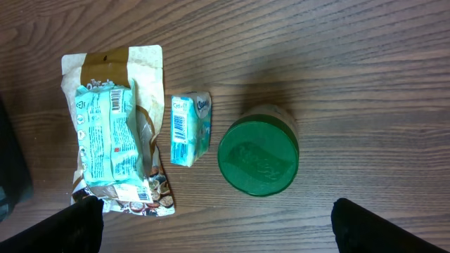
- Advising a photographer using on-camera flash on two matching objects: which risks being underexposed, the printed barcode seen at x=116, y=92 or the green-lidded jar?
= the printed barcode
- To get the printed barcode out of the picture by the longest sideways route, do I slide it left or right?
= right
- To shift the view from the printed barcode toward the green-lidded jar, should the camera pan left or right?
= right
